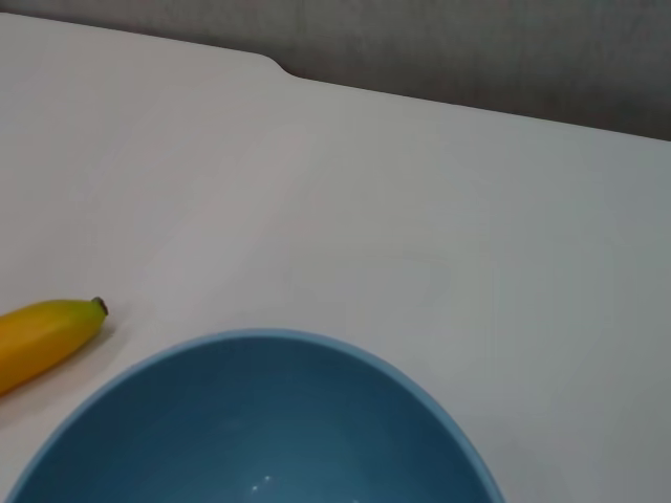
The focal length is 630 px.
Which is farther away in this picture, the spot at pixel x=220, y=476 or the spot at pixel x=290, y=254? spot at pixel x=290, y=254
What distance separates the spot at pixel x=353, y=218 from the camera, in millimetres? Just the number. 434
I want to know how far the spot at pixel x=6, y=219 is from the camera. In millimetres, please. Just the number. 478
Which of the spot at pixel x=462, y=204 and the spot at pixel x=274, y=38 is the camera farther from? spot at pixel x=274, y=38
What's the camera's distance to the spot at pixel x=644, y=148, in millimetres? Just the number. 444
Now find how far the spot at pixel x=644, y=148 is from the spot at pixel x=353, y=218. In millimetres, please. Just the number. 207
